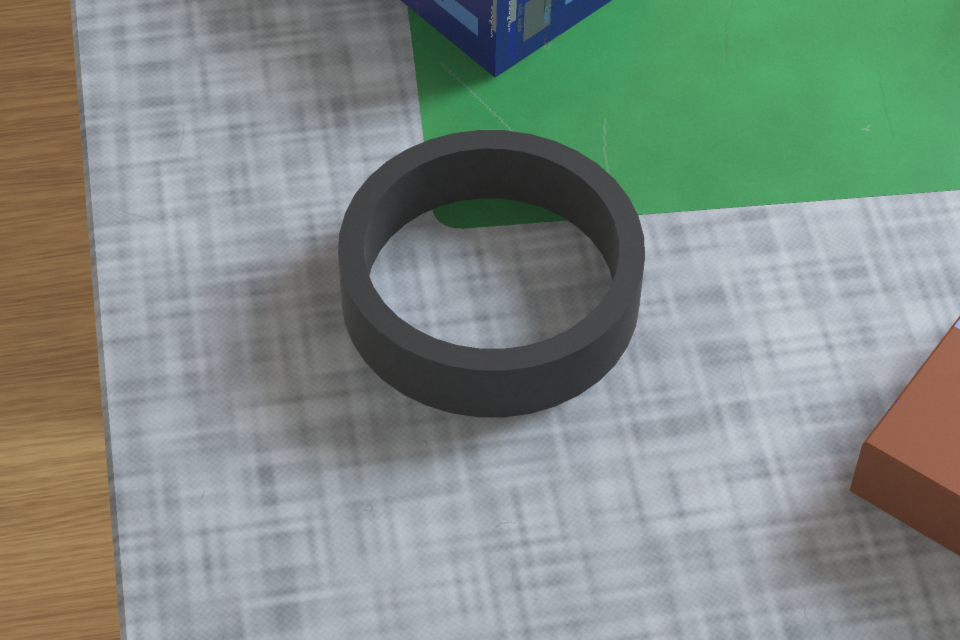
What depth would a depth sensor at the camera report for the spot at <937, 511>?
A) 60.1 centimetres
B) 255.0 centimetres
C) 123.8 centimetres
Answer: A) 60.1 centimetres
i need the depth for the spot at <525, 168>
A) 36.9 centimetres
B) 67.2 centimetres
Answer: B) 67.2 centimetres
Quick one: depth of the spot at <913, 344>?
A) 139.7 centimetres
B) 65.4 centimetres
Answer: B) 65.4 centimetres
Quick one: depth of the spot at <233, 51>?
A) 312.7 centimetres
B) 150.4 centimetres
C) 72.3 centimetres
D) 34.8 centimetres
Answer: C) 72.3 centimetres
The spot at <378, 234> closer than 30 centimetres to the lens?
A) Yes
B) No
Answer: B) No
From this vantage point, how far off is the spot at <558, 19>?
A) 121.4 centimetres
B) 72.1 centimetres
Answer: B) 72.1 centimetres
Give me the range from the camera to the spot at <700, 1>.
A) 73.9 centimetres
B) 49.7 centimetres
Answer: A) 73.9 centimetres
